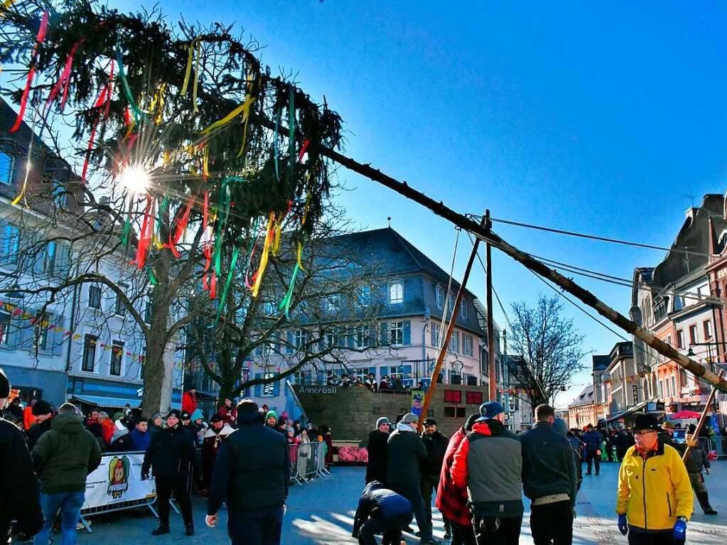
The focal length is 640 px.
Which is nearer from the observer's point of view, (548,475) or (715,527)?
(548,475)

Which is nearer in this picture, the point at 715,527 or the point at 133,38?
the point at 133,38

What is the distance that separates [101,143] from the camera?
780cm

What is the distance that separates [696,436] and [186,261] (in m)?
12.3

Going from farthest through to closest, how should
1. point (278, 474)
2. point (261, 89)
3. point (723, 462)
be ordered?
point (723, 462), point (261, 89), point (278, 474)

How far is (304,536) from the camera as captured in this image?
9.88 metres

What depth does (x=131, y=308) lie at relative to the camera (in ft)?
54.0

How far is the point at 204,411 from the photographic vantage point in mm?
46844

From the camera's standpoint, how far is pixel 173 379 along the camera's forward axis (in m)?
40.9

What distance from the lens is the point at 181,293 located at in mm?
18672

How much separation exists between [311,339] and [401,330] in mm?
23846

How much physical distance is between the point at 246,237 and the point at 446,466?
156 inches

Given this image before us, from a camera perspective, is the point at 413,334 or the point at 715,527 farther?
the point at 413,334

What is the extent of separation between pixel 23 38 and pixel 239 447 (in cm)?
449

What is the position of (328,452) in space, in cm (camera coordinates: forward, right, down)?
(2514, -136, 702)

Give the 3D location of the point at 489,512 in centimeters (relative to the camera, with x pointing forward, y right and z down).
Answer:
(606, 118, 226)

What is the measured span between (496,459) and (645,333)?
5208 millimetres

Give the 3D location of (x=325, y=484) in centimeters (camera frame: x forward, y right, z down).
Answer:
(1880, -112, 618)

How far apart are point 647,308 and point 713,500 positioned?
48929mm

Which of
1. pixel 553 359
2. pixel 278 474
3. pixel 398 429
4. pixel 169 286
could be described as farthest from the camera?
pixel 553 359

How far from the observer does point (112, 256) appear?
20.8 m

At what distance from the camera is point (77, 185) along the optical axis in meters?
14.5

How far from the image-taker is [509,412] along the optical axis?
146 ft
